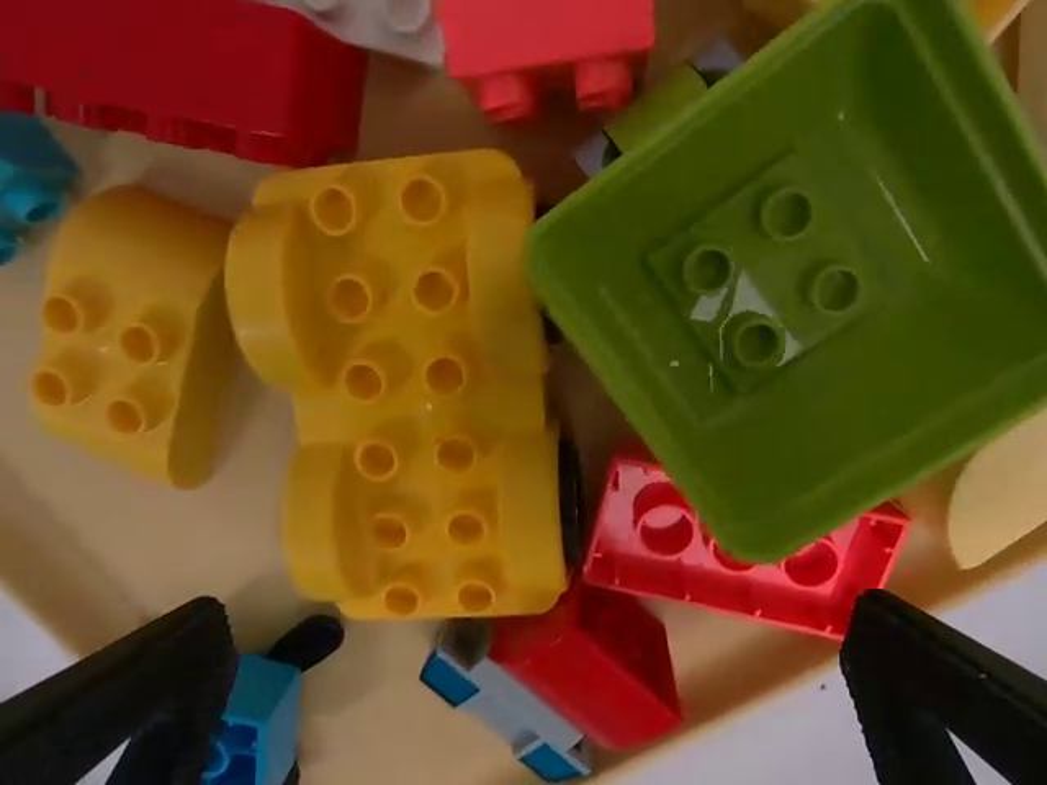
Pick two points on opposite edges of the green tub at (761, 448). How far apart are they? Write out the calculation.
Actual size ≈ 6.5 cm
Edges: (711, 89), (946, 463)
Apparent size = √((946 − 711)² + (463 − 89)²) = 442 px
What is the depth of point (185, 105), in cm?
10.5
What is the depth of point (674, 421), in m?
0.104
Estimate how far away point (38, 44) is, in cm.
10.3
